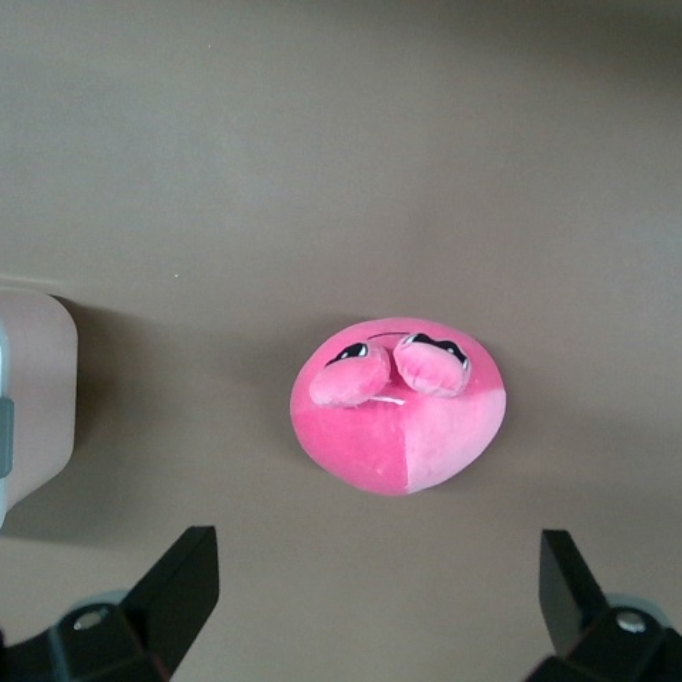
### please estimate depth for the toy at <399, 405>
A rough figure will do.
Its depth is about 41 cm.

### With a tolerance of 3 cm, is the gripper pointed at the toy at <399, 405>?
yes

